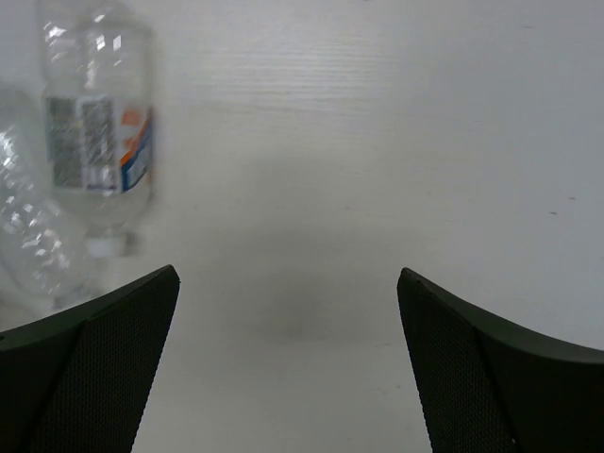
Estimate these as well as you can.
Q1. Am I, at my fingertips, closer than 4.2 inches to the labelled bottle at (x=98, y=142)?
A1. Nope.

